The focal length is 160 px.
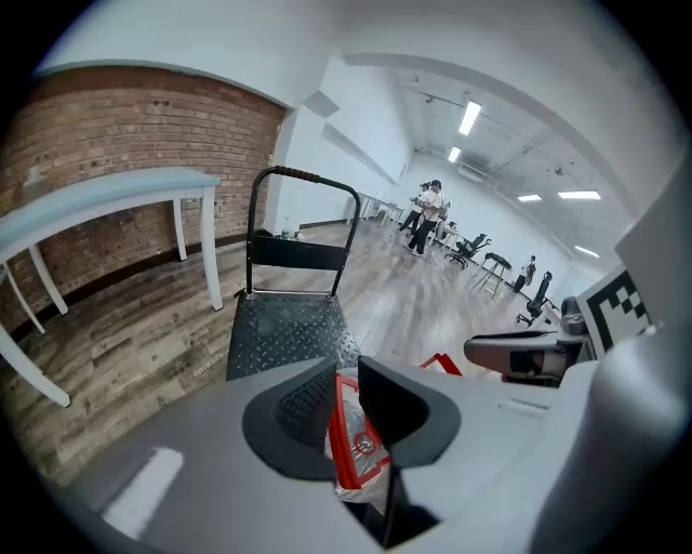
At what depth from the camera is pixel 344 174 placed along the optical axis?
8.140 ft

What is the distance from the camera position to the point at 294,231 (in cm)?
187.6

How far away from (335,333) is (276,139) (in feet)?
5.882

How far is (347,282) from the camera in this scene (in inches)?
60.00

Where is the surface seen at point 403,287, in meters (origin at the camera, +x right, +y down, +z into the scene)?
(0.690, 0.124, 1.802)

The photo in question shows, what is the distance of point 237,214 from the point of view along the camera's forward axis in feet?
4.430

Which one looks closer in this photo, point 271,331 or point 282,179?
point 271,331

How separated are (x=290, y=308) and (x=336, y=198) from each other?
2411mm

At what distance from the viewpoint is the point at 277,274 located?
129.4 centimetres

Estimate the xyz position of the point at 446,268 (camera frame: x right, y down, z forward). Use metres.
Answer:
(2.158, -0.163, 3.098)

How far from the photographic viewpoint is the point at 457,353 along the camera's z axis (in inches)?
44.67

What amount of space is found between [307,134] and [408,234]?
4.266 m

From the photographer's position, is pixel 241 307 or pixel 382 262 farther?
pixel 382 262

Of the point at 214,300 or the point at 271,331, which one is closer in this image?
the point at 271,331

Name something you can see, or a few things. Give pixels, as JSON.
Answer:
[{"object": "white table", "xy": [108, 200]}, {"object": "red handle", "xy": [343, 447]}]

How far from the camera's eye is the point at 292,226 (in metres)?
1.824

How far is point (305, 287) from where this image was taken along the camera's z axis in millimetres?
1280

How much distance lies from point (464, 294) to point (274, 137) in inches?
127.85
